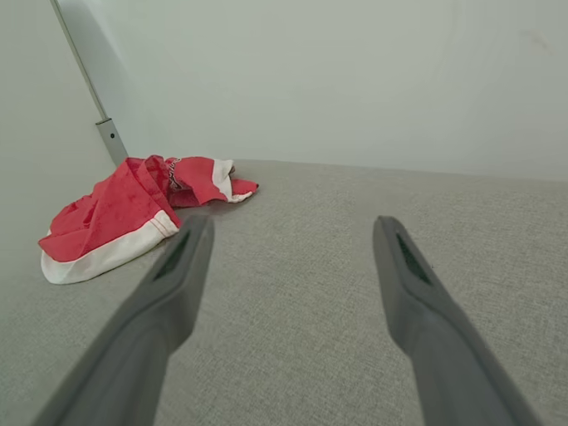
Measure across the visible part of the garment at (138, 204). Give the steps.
Physical span ≈ 20.8 cm
Edges: (41, 256), (221, 160)
Span in pixels = √((221 − 41)² + (256 − 160)²) = 204 px
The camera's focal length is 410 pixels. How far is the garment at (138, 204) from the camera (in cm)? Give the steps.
Distance = focal length × physical span ÷ span in pixels = 410 × 20.8 ÷ 204 = 41.8 cm
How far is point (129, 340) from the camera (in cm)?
7.5
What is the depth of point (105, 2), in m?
1.047
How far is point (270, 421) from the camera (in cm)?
20.8
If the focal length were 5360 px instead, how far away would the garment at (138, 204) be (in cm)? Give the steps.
Distance = focal length × physical span ÷ span in pixels = 5360 × 20.8 ÷ 204 = 546.5 cm
